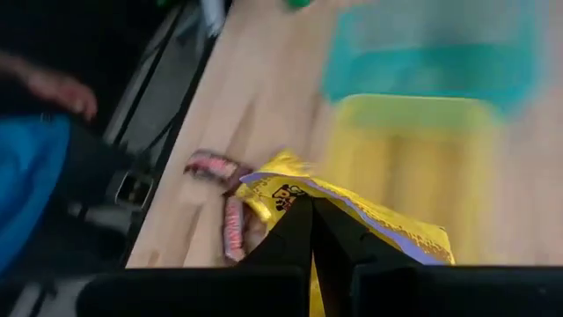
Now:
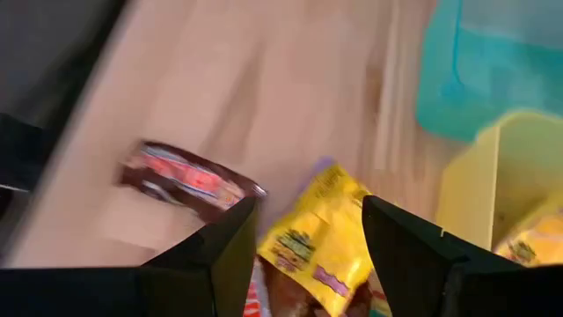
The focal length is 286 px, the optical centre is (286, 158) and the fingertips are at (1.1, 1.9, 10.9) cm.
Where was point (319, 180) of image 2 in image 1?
[273, 155]
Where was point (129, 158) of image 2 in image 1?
[189, 160]
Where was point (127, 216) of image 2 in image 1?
[189, 190]
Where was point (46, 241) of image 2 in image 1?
[158, 206]
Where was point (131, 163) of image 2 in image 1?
[189, 162]
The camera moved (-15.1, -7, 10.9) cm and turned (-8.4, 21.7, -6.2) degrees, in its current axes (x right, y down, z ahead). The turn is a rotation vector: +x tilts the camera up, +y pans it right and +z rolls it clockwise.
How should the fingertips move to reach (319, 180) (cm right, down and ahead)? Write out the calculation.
Match in image 1: (273, 155)
Lens distortion: small
Corrected for the turn = (273, 155) rotated by (8.4, -21.7, 6.2) degrees = (159, 102)
Disparity in x = 159 − 319 = -160 px
Pixels from centre = 159 − 286 = -127 px
Depth = (focal length × move right − pixels from centre × move ahead) / disparity = (286 × (-15.1) − (-127) × 10.9) / (-160) = (-4318.6 − (-1384.3)) / (-160) = -2934.3 / (-160) = 18.3 cm
Right of the camera = (x − centre x) × depth / focal length = (319 − 286) × 18.3 / 286 = 2.1 cm
Down from the camera = (y − centre y) × depth / focal length = (180 − 158) × 18.3 / 286 = 1.4 cm
Offset = (right, down, depth) − fingertips = (2.1, 1.4, 18.3) − (1.1, 1.9, 10.9) = (1.0, -0.5, 7.4) cm
Is that point where the fingertips would close? no
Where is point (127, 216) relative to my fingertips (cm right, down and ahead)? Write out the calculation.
Match in image 1: (189, 190)
Lens distortion: small
Corrected for the turn = (189, 190) rotated by (8.4, -21.7, 6.2) degrees = (42, 130)
Disparity in y = 130 − 216 = -86 px
Pixels from centre = 130 − 158 = -28 px
Depth = (focal length × move down − pixels from centre × move ahead) / disparity = (286 × (-7) − (-28) × 10.9) / (-86) = (-2002 − (-305.2)) / (-86) = -1696.8 / (-86) = 19.7 cm
Right of the camera = (x − centre x) × depth / focal length = (127 − 286) × 19.7 / 286 = -11.0 cm
Down from the camera = (y − centre y) × depth / focal length = (216 − 158) × 19.7 / 286 = 4.0 cm
Offset = (right, down, depth) − fingertips = (-11.0, 4.0, 19.7) − (1.1, 1.9, 10.9) = (-12.1, 2.1, 8.8) cm
Is that point where the fingertips would close? no
